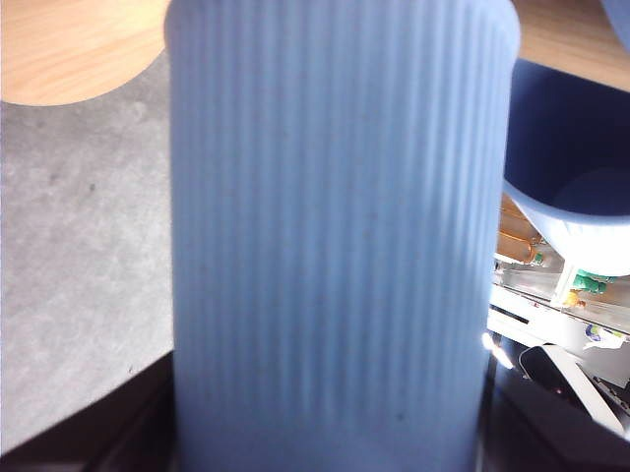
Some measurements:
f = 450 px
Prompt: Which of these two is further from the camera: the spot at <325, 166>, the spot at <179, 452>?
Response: the spot at <179, 452>

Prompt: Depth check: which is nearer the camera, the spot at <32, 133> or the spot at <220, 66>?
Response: the spot at <220, 66>

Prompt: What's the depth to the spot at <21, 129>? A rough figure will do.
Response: 18 centimetres

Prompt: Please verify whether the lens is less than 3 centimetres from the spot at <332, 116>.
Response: no

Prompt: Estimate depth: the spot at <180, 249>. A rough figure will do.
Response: 8 centimetres

